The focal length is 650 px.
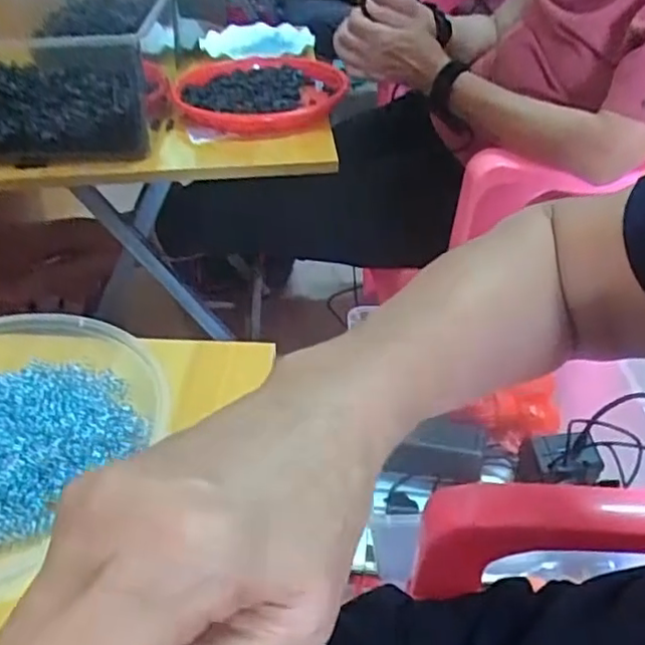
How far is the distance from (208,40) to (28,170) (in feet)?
1.549

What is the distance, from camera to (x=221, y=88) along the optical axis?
906 mm

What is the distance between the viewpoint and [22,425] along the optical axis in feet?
1.192

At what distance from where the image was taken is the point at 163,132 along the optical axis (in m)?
0.831

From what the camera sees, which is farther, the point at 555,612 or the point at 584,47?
the point at 584,47

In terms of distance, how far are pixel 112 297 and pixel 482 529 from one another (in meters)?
1.010

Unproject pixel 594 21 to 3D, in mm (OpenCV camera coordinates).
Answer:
(291, -322, 695)

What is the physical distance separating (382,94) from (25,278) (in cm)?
72.2

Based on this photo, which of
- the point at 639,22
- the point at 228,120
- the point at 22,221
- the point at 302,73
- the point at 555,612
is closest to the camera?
the point at 555,612

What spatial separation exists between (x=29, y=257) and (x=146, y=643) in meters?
1.158

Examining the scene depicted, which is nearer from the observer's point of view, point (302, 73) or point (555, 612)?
point (555, 612)

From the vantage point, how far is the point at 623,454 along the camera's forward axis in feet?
2.089

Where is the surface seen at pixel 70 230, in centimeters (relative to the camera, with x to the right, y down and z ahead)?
(-44.5, -16.3, 114.9)

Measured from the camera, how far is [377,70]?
78.7 centimetres

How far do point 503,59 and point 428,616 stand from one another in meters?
0.702

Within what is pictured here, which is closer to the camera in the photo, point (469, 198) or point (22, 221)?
point (469, 198)

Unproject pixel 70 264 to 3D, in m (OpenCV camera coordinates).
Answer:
(-0.462, -0.106, 1.194)

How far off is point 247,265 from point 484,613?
97.4cm

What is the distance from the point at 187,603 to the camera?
0.143 metres

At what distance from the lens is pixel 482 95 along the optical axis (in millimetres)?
730

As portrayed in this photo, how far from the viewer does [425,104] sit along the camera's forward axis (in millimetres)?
1020

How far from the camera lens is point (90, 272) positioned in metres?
1.208

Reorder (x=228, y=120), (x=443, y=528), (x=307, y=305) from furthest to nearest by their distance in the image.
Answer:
(x=307, y=305) → (x=228, y=120) → (x=443, y=528)
